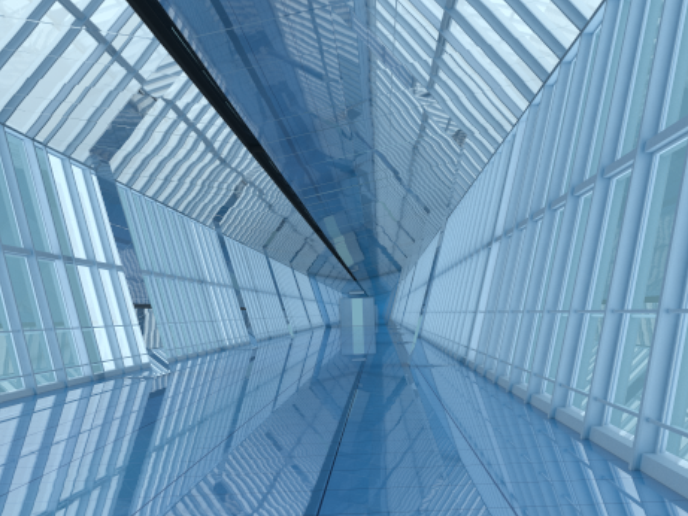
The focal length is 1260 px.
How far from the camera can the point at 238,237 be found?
5715 centimetres

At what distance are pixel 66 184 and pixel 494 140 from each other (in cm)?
843

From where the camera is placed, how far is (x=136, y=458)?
10374 mm

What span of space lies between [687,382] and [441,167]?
11.2 metres

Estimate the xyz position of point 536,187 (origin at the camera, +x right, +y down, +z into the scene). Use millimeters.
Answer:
(2769, -1025, 18485)

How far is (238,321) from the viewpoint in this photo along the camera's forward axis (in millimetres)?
44192

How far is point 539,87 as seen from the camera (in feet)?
68.2

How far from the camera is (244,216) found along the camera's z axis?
39953 mm

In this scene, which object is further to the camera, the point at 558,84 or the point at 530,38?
the point at 558,84

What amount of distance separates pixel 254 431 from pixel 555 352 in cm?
1044

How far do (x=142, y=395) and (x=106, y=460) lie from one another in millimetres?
8599

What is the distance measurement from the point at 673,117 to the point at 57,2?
48.8 feet

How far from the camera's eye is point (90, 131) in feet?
70.9

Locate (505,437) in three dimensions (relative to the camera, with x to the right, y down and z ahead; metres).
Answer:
(1.29, 1.37, 10.77)

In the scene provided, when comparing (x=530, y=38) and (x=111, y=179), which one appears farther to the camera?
(x=111, y=179)

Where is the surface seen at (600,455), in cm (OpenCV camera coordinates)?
(176, 129, 925)

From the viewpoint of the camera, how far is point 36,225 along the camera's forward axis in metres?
39.5

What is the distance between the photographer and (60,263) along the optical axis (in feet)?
81.0

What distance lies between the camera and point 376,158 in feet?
83.3

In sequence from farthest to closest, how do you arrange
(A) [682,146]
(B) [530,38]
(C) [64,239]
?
(C) [64,239], (A) [682,146], (B) [530,38]

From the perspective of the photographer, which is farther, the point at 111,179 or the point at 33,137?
the point at 111,179

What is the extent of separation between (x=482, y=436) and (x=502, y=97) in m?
10.9

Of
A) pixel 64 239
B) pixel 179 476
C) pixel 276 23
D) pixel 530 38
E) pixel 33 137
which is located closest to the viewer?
pixel 179 476
